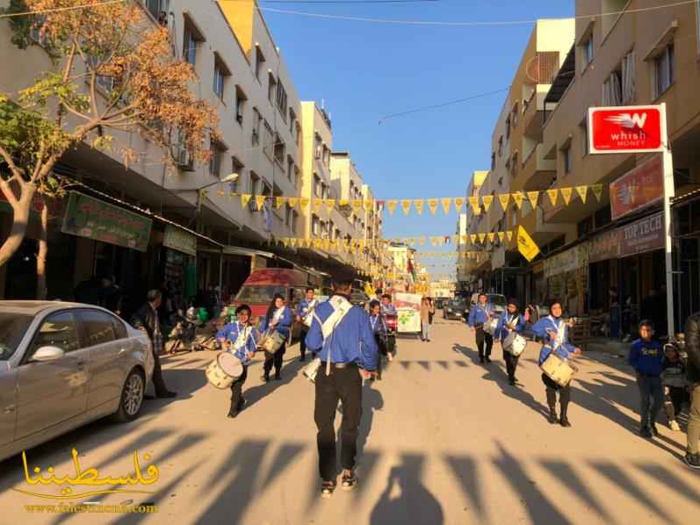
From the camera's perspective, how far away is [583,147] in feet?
61.9

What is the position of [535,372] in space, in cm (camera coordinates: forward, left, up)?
(1157, -406, -241)

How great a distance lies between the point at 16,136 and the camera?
7.60 metres

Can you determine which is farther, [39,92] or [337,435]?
[39,92]

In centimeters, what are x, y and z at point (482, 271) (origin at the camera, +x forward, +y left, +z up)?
(5324, -1335, -93)

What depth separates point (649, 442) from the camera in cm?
600

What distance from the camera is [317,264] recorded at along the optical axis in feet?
151

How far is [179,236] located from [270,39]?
17.4 metres

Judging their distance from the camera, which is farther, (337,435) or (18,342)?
(337,435)

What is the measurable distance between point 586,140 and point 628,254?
7.12 metres

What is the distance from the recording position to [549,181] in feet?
86.2

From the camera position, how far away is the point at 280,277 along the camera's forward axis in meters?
18.1

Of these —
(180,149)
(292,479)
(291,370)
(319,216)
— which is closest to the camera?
(292,479)

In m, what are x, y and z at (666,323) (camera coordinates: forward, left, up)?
(13.17, -7.88, -1.52)

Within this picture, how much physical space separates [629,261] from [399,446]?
54.2 feet

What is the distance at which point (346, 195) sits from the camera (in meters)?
57.7

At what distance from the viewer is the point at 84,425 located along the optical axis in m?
5.95

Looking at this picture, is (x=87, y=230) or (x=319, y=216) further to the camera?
(x=319, y=216)

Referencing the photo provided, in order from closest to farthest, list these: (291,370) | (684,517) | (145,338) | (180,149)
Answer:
1. (684,517)
2. (145,338)
3. (291,370)
4. (180,149)

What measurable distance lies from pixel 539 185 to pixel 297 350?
17.8 metres

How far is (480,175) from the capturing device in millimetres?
65174

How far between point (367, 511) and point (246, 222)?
2182 cm

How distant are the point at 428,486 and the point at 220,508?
1.70m
